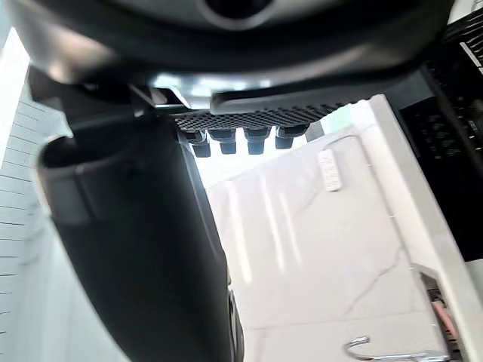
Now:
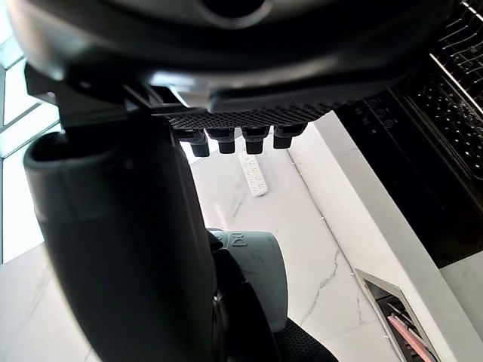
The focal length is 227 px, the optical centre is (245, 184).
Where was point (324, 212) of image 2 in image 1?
[392, 212]
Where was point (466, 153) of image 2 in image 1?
out of view
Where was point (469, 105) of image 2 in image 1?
out of view
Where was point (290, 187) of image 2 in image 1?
[362, 187]
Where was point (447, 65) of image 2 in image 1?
out of view
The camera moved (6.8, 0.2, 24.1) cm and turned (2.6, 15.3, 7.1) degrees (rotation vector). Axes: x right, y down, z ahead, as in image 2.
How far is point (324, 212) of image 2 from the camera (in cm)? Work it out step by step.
Same point in image 1: (392, 212)
Lens distortion: small
Corrected for the turn = (392, 212) rotated by (-2.6, -15.3, -7.1) degrees = (320, 206)
Parallax in y = 206 − 212 = -6 px, too small to triangulate
Depth ≈ 82.9 cm
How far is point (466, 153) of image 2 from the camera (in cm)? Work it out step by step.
Same point in image 1: out of view, so can't triangulate
Depth ≈ 36.1 cm
